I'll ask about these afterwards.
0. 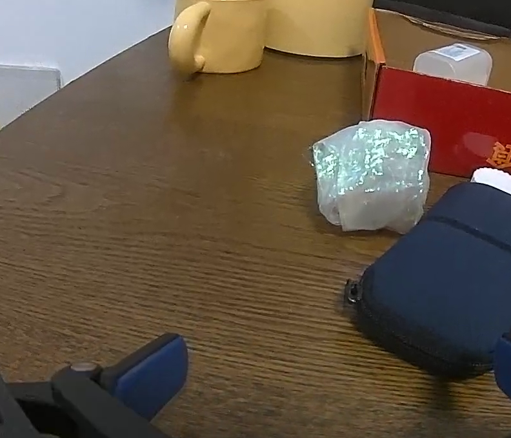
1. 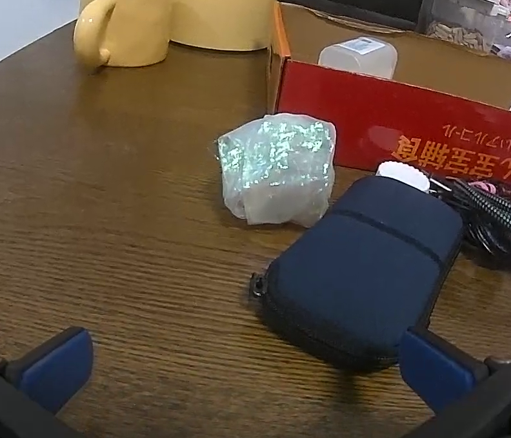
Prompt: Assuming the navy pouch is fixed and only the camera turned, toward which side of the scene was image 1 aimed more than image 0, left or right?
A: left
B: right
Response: B: right

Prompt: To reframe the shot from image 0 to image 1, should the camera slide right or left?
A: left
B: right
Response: B: right

